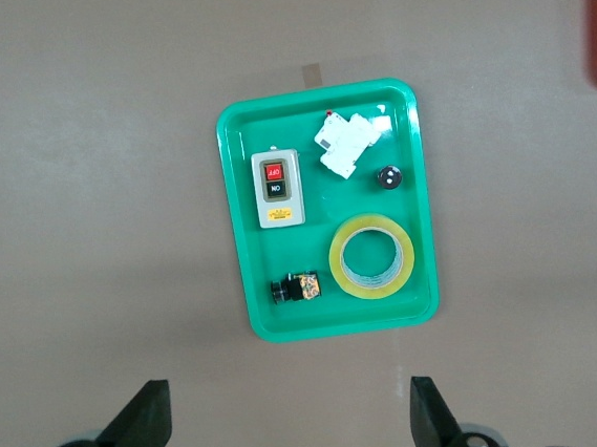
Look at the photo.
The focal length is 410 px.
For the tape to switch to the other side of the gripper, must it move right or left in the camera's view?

left

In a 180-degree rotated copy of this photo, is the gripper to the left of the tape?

no

